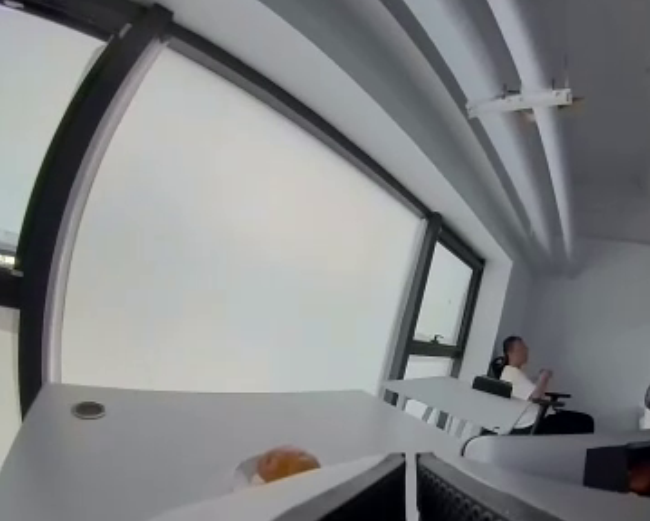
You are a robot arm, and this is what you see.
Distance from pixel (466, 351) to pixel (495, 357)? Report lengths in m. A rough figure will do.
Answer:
approximately 0.27 m
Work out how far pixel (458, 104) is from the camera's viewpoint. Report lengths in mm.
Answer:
approximately 1034 mm
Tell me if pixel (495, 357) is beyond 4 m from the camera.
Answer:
no
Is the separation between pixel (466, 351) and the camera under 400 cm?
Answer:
yes
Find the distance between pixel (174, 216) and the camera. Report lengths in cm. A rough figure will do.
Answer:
approximately 92 cm
